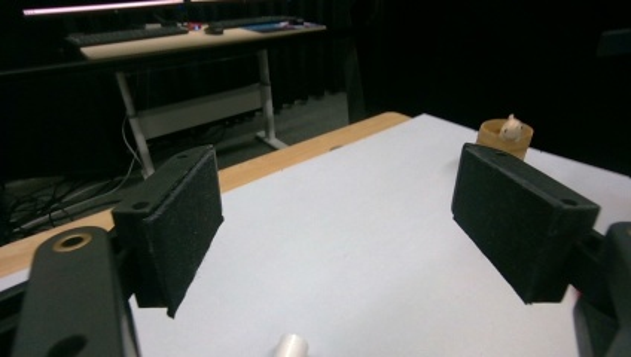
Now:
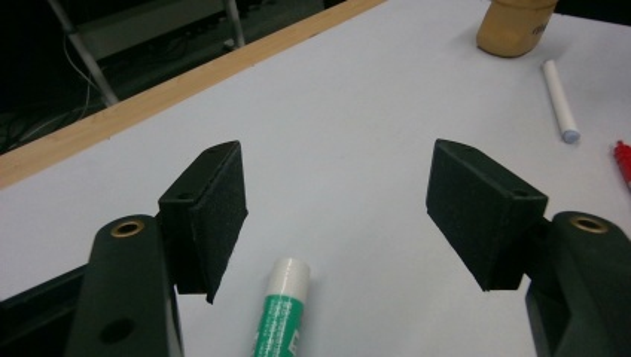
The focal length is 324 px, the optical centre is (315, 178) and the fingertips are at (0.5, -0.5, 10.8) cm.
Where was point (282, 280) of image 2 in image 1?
[285, 353]
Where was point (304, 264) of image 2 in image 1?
[305, 341]
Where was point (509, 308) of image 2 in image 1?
out of view
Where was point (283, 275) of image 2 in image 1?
[286, 350]
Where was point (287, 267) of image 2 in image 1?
[291, 343]
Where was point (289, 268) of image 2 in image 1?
[292, 344]
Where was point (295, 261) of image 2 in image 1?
[298, 337]
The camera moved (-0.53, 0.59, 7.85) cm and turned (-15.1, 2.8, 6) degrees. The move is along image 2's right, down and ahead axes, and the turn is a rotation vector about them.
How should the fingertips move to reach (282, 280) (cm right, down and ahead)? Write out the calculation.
Match in image 1: (285, 353)
Lens distortion: small
Without the rotation = (285, 353) rotated by (15.1, -2.8, -6) degrees = (285, 258)
Disparity in y = 258 - 280 = -22 px
Pixels from centre = 258 - 178 = 80 px
Depth = (focal length * move down - pixels from centre * move ahead) / disparity = (324 * 0.59 - 80 * 7.85) / (-22) = (191.16 - 628) / (-22) = -436.84 / (-22) = 19.9 cm
Right of the camera = (x - centre x) * depth / focal length = (282 - 315) * 19.9 / 324 = -2.0 cm
Down from the camera = (y - centre y) * depth / focal length = (280 - 178) * 19.9 / 324 = 6.3 cm
Offset = (right, down, depth) - fingertips = (-2.0, 6.3, 19.9) - (0.5, -0.5, 10.8) = (-2.5, 6.8, 9.1) cm
Between the fingers? no
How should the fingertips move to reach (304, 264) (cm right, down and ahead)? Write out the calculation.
Match in image 1: (305, 341)
Lens distortion: small, but the point shifts too little to triangulate reliably
Depth by eye ≈ 21.2 cm
Right of the camera = (x - centre x) * depth / focal length = (304 - 315) * 21.2 / 324 = -0.7 cm
Down from the camera = (y - centre y) * depth / focal length = (264 - 178) * 21.2 / 324 = 5.6 cm
Offset = (right, down, depth) - fingertips = (-0.7, 5.6, 21.2) - (0.5, -0.5, 10.8) = (-1.2, 6.1, 10.4) cm
Between the fingers? no
